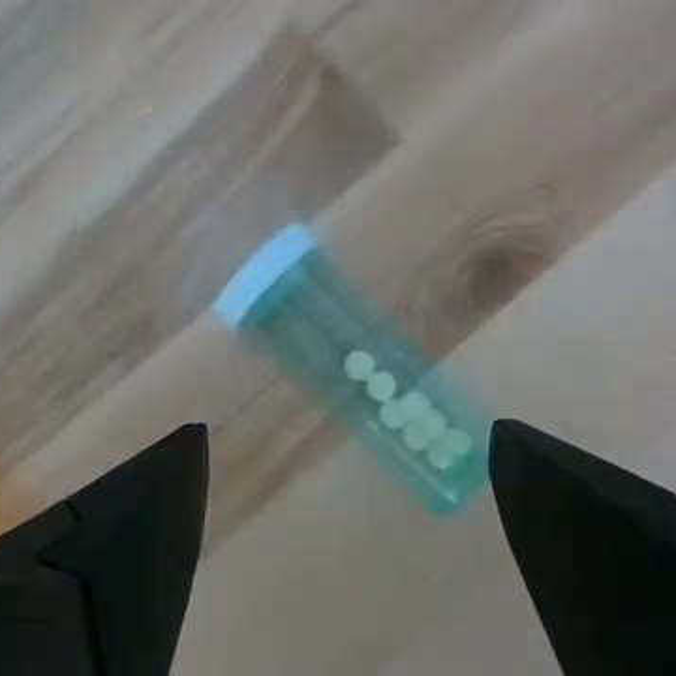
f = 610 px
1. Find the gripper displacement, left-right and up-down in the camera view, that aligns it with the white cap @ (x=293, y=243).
left 0.4 inches / up 1.1 inches
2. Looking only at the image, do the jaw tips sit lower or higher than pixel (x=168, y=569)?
higher
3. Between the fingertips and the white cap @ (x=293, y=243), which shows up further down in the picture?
the fingertips
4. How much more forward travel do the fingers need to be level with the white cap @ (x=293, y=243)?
1.8 inches
